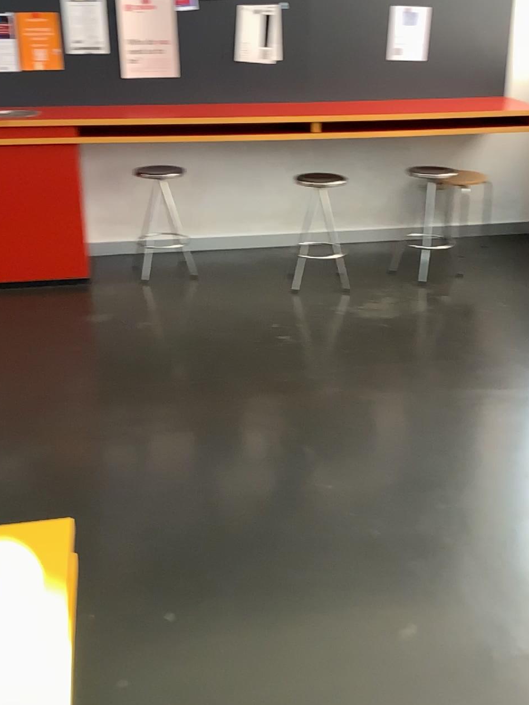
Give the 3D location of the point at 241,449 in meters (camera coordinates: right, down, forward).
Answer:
(-0.08, 0.34, 3.21)

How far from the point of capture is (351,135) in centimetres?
487

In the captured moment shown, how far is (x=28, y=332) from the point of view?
4229 millimetres

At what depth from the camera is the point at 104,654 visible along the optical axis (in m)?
2.25

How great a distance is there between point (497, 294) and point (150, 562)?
2745 mm

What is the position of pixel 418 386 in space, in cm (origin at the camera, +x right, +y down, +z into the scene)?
(63, 14, 364)

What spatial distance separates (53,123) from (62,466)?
7.18ft

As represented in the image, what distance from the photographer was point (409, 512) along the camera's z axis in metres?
2.81

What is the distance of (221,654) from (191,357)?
186cm

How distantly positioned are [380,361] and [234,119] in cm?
168

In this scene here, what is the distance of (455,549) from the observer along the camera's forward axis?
2.63 metres

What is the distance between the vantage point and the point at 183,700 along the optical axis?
2105mm

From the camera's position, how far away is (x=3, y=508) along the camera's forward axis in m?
2.86

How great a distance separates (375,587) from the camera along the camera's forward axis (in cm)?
248

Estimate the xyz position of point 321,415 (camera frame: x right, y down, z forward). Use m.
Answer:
(0.22, 0.24, 3.42)

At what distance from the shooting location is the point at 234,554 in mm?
2633
